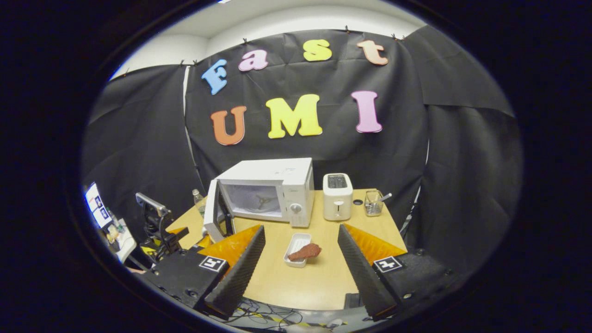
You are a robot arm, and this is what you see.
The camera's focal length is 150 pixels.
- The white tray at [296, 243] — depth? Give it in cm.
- About 49.4 centimetres
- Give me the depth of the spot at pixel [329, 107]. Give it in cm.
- About 83.9 centimetres
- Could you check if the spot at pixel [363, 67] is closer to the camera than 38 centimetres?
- No
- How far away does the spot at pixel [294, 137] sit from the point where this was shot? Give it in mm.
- About 951 millimetres
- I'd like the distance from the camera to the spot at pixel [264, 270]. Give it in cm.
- About 37.6 centimetres
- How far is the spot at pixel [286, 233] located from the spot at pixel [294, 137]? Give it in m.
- About 0.664 metres
